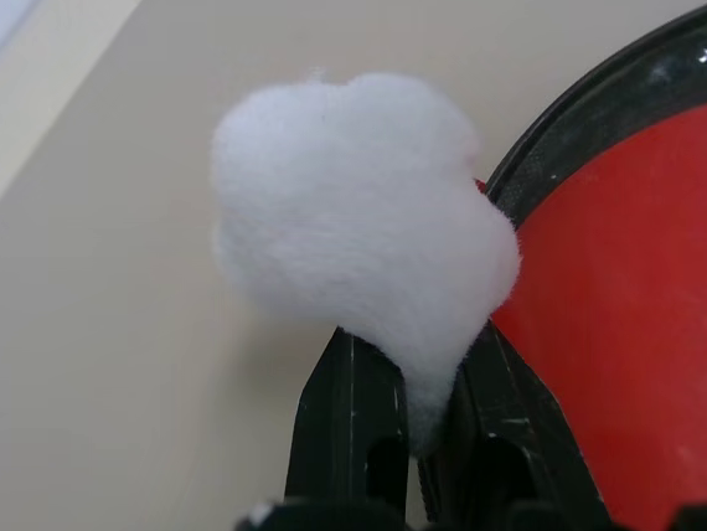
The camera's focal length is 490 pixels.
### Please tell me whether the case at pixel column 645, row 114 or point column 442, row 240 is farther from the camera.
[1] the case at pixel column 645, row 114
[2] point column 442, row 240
[1] the case at pixel column 645, row 114

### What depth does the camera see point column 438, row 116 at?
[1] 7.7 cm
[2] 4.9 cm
[1] 7.7 cm

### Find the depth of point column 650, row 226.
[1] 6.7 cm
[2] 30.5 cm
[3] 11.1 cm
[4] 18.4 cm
[3] 11.1 cm

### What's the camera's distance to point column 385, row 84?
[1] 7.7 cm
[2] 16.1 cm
[1] 7.7 cm

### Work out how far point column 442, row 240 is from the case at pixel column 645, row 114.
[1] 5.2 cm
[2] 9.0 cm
[2] 9.0 cm

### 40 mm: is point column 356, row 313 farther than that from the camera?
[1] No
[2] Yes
[2] Yes

